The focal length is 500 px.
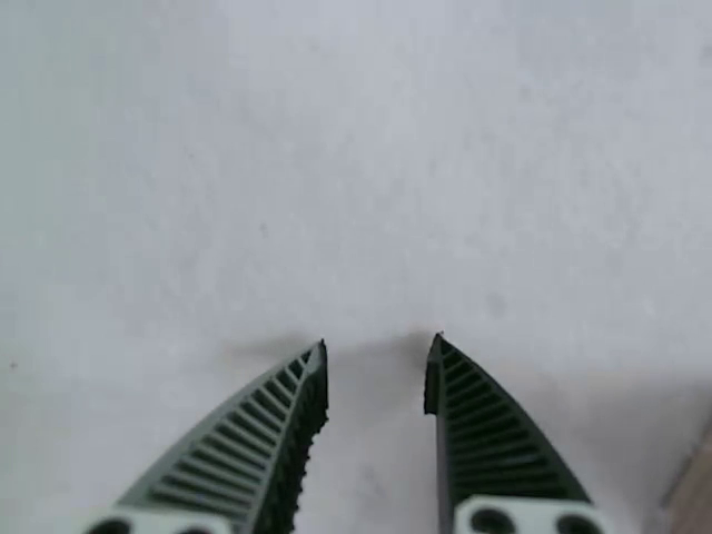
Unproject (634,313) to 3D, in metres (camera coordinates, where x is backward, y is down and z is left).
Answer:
(-0.129, 0.012, -0.071)

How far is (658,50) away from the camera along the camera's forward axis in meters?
0.120

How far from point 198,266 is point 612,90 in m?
0.110

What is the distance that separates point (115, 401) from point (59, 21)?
9.4 centimetres

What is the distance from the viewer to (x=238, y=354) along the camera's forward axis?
130 mm

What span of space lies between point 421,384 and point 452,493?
0.170 ft

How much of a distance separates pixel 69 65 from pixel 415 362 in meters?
0.111

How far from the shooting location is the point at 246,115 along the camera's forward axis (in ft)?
0.396

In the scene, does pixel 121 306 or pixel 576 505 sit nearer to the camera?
pixel 576 505

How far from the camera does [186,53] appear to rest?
0.119 meters

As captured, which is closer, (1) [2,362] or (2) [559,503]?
(2) [559,503]

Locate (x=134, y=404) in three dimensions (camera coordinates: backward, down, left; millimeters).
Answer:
(-133, 36, 58)

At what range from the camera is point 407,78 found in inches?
4.71

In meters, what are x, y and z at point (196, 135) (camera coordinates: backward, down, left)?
(-0.121, -0.032, 0.039)

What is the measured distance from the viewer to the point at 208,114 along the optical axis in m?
0.121

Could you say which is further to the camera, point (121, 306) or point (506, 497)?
point (121, 306)

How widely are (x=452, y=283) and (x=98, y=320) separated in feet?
0.298

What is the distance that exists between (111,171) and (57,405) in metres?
0.064

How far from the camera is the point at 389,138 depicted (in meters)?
0.122

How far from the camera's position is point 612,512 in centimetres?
13.7

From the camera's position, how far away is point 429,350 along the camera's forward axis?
11.9 centimetres
